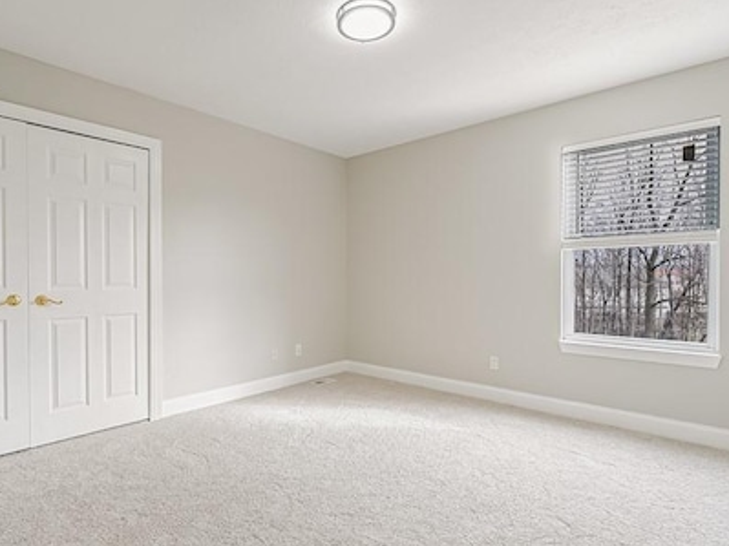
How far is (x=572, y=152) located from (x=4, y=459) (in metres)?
4.46

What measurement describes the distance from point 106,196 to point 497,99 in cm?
303

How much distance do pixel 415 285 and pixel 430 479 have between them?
7.94 feet

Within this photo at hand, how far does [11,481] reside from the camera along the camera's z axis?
2456mm

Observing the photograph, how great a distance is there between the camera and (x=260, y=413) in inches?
148

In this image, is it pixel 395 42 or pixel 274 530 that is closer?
pixel 274 530

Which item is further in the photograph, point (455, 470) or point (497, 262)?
point (497, 262)

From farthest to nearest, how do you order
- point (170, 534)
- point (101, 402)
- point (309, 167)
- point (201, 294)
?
1. point (309, 167)
2. point (201, 294)
3. point (101, 402)
4. point (170, 534)

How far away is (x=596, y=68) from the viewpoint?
3247 millimetres

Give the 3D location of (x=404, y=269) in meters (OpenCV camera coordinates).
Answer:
(0.39, -0.04, 4.91)

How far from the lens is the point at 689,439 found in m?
3.27

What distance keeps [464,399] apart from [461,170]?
2.08 m

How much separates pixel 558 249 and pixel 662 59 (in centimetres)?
144

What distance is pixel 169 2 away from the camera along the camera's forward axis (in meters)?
2.37

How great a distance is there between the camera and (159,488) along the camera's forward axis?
2429 millimetres

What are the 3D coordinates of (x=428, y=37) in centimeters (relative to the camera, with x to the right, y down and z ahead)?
(36, -136, 276)

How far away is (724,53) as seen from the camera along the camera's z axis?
309cm

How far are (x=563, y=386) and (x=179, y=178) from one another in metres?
3.49

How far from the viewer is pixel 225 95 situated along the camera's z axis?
359 centimetres

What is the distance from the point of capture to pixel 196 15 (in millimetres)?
2488

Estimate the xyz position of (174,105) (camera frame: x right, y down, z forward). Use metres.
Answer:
(-1.54, -1.35, 3.73)

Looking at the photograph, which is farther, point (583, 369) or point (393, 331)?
point (393, 331)

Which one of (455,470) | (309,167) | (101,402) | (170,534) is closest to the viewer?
(170,534)
